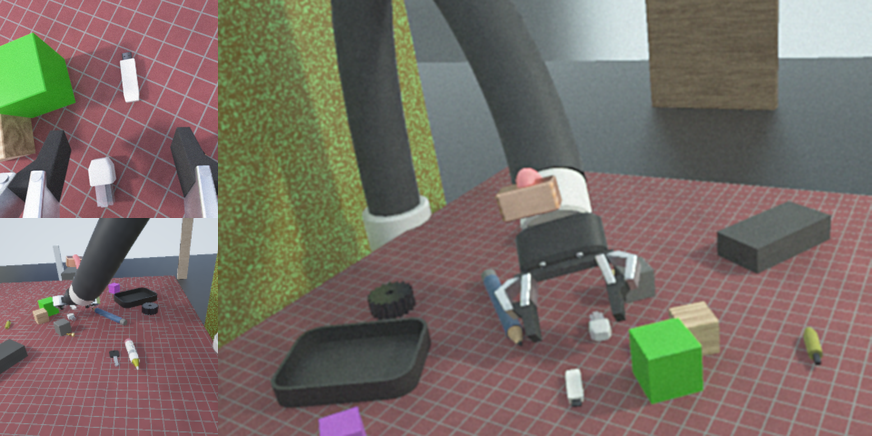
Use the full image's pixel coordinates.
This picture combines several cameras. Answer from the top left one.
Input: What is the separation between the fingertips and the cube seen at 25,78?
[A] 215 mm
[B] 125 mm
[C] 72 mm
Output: C
